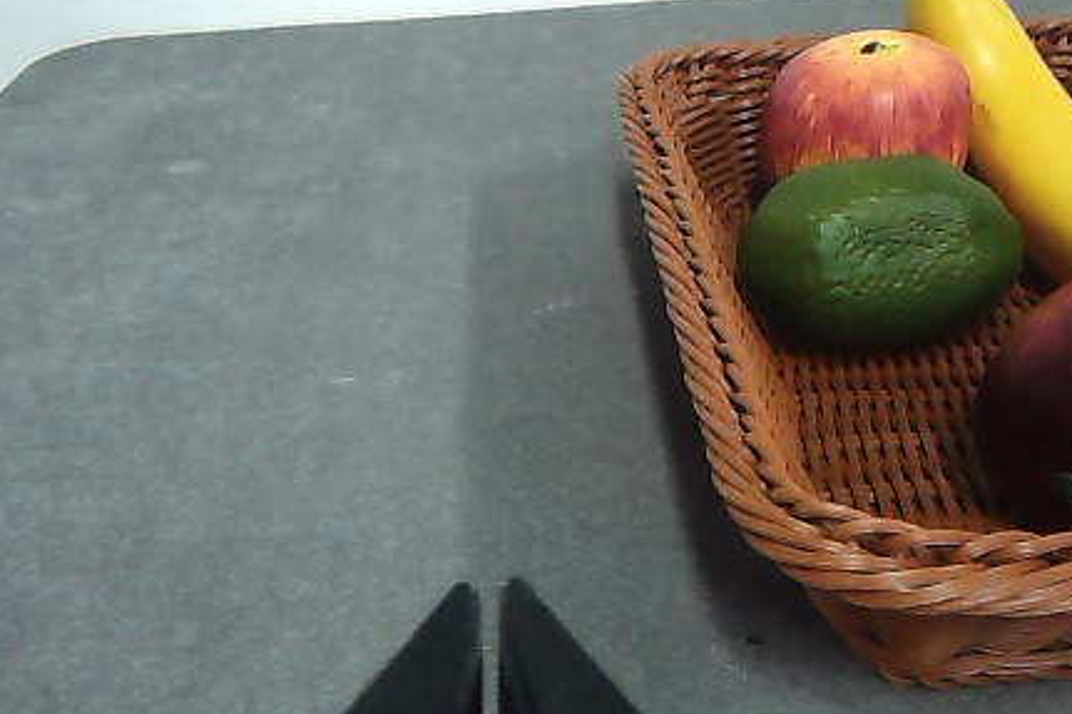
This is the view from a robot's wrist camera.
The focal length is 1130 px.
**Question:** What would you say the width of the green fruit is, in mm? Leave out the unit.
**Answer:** 55

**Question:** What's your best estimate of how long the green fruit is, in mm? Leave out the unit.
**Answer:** 80

